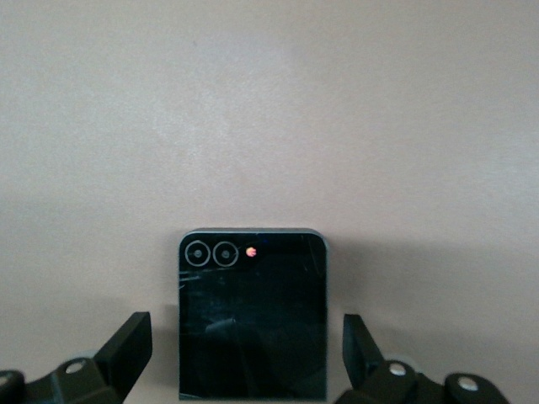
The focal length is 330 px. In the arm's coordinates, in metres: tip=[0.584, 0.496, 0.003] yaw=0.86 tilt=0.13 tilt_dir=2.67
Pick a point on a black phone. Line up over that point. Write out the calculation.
Black phone: pixel (253, 312)
Where the gripper would land: (250, 321)
Offset right in the image ≈ 0.002 m
Offset up in the image ≈ 0.008 m
Image right, in the arm's axes = (cos(yaw), sin(yaw)) = (cos(0.86), sin(0.86)) = (0.652, 0.758)
Image up, in the arm's axes = (-sin(yaw), cos(yaw)) = (-0.758, 0.652)
Move = offset right × image right + offset up × image up = 0.002 × (0.652, 0.758) + 0.008 × (-0.758, 0.652) = (-0.005, 0.007) m
Target = tip + move = (0.584, 0.496) + (-0.005, 0.007) = (0.579, 0.503) m
Distance to move = √((-0.005)² + 0.007²) = 0.009 m
Lined up before the move (within 0.02 m)? 0.009 < 0.02, so yes
